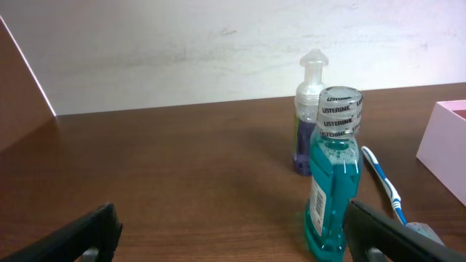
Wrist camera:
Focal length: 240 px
To aim at the blue toothbrush at (x=424, y=228), where should the TCP go, across and up or down, in centimetres?
Translate 20.4cm to the right and 13.0cm down.
Is the bottle at (x=336, y=155) to your left, gripper-wise? True or false?
false
the depth at the blue toothbrush at (x=424, y=228), in centimetres?
About 24.9cm from the camera.
